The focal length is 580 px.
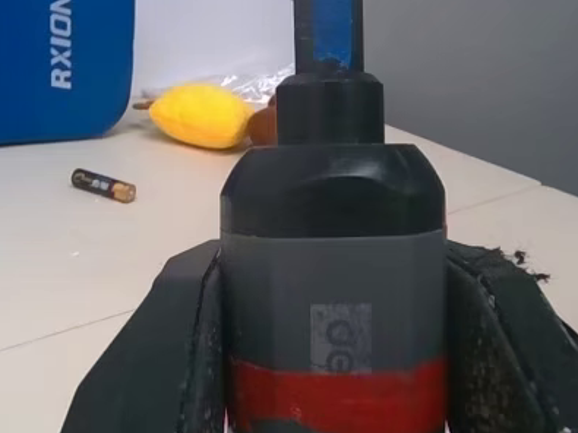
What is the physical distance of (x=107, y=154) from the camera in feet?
1.699

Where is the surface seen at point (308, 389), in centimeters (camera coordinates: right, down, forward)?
(0.3, 2.3, 7.6)

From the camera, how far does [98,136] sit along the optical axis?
0.553 metres

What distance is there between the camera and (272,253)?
7.7 cm

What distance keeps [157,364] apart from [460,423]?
0.042m

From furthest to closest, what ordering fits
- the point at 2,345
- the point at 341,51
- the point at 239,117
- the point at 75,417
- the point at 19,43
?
the point at 239,117, the point at 19,43, the point at 2,345, the point at 341,51, the point at 75,417

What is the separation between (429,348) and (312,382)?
16mm

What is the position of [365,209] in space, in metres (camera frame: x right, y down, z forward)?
(0.010, -0.001, 0.074)

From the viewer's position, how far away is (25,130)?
49.3 cm

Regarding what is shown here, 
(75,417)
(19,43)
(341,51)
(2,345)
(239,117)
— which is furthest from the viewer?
(239,117)

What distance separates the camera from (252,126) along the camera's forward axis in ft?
1.811

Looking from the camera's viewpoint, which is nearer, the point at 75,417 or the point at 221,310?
the point at 75,417

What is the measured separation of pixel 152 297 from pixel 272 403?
0.85 inches

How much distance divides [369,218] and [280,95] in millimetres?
25

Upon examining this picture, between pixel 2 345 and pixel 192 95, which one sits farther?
pixel 192 95

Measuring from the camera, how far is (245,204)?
8.0cm

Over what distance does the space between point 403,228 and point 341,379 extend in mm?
21

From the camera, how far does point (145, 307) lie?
0.251 feet

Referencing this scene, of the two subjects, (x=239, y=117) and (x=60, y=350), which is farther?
(x=239, y=117)

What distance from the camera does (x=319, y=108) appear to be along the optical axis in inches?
3.27

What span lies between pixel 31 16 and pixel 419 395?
0.478 m

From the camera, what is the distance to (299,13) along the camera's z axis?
8.5cm

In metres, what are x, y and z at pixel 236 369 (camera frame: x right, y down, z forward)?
(-0.008, 0.022, 0.084)
